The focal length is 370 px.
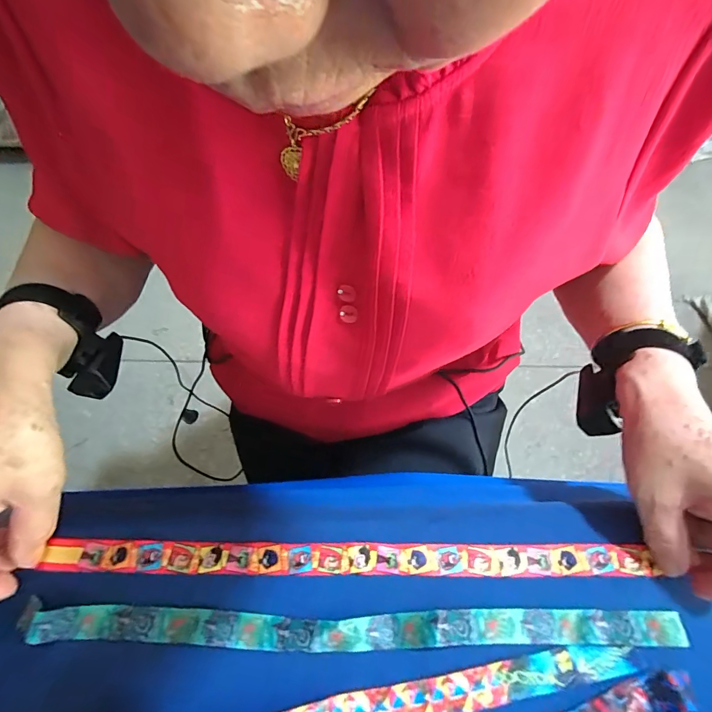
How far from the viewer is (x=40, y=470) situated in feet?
0.816

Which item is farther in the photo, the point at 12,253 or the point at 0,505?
the point at 12,253

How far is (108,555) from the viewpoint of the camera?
10.77 inches

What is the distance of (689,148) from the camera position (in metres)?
0.232

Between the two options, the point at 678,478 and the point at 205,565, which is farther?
the point at 205,565

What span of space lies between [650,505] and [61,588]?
40.7cm

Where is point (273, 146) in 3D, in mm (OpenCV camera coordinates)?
(-42, -107, 191)

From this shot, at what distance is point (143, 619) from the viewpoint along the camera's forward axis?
25.2cm

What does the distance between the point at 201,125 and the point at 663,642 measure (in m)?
0.409

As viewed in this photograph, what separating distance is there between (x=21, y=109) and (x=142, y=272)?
0.596 feet

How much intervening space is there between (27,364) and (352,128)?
266mm

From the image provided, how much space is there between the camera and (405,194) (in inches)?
7.67

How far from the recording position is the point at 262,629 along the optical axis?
0.820ft

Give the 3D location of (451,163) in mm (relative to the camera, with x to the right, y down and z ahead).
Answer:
(49, -98, 190)

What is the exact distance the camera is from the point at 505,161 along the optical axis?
0.189 m

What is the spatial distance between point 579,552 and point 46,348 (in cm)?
42.1

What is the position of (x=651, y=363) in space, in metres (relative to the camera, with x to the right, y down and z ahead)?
(0.215, 0.005, 0.273)

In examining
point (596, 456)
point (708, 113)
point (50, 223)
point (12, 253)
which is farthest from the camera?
point (12, 253)

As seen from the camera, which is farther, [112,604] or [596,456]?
[596,456]

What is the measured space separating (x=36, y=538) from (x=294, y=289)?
249mm

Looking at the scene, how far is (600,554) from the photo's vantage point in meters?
0.272

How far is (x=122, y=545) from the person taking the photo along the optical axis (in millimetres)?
274

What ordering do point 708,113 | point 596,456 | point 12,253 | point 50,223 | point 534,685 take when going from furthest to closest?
point 12,253 > point 596,456 > point 50,223 > point 534,685 > point 708,113
